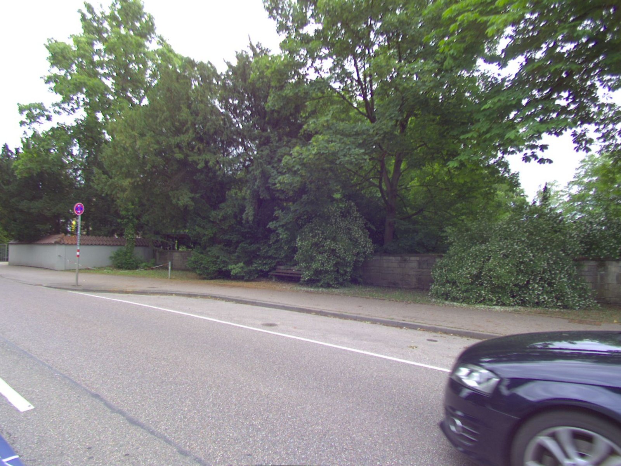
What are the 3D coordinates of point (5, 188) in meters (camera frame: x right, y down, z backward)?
(-18.47, -2.64, -22.34)

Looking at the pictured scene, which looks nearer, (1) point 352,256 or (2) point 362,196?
(1) point 352,256

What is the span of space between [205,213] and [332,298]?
27.4 ft

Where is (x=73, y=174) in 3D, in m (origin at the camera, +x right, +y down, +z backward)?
(-17.43, -4.14, -27.43)

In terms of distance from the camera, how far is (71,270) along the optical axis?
2146cm

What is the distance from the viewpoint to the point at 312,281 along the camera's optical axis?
15712mm

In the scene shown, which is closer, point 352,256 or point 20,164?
point 352,256

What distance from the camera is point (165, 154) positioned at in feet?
54.1

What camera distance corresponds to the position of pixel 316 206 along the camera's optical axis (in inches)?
483

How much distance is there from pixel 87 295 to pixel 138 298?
1.66 m

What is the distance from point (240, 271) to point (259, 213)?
9.65ft

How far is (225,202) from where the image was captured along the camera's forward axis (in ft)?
59.7

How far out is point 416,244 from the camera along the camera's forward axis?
1565 centimetres

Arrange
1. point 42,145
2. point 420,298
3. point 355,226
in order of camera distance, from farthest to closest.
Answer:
point 42,145 > point 355,226 > point 420,298

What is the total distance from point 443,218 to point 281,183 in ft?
29.0

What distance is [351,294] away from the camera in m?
12.9

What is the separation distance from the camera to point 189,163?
1765 centimetres

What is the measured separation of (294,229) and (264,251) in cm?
326

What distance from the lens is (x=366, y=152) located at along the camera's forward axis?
1100 centimetres

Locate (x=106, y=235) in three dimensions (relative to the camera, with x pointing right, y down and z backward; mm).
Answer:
(-13485, 203, -24781)

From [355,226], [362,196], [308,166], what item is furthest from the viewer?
[362,196]

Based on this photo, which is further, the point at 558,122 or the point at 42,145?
the point at 42,145

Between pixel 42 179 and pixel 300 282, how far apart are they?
17.4 metres
